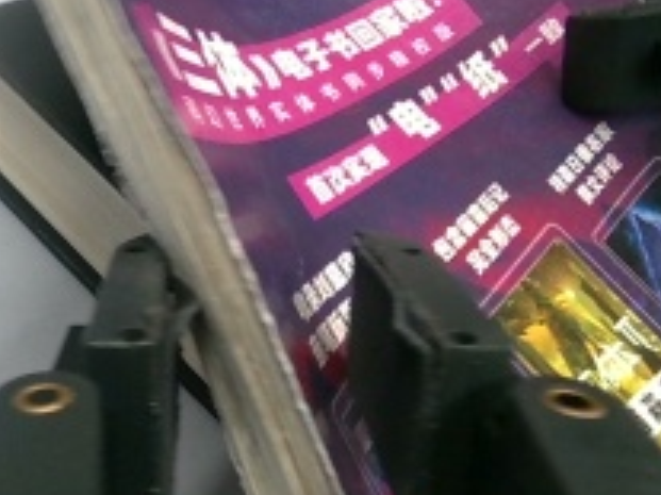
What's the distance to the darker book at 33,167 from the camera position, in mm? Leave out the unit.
146
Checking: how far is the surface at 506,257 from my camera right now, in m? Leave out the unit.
0.162
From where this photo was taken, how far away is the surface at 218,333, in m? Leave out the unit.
0.091
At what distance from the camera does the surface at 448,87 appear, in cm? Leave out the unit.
18.1
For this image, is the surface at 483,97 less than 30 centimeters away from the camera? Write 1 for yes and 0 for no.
1
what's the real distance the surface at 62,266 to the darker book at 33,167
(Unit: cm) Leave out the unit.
2.4
